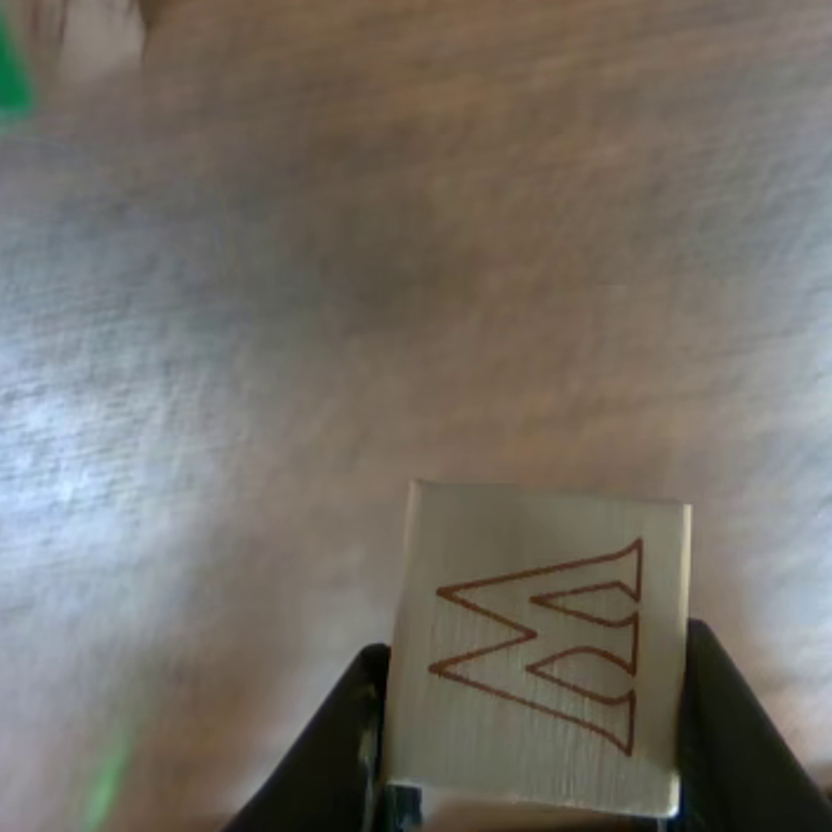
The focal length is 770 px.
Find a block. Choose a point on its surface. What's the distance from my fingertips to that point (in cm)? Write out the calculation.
Where the fingertips would meet: pixel (509, 680), depth ≈ 9.5 cm
Block: pixel (533, 691), depth ≈ 8.1 cm
Ahead = object depth - fingertip depth = 8.1 - 9.5 = -1.4 cm
Right of the fingertips ≈ 0.3 cm
Down from the fingertips ≈ -0.4 cm
Distance = √(ahead² + right² + down²) = √((-1.4)² + 0.3² + (-0.4)²) = 1.5 cm
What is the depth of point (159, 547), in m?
0.15
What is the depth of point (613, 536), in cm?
8.5
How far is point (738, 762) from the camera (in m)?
0.06
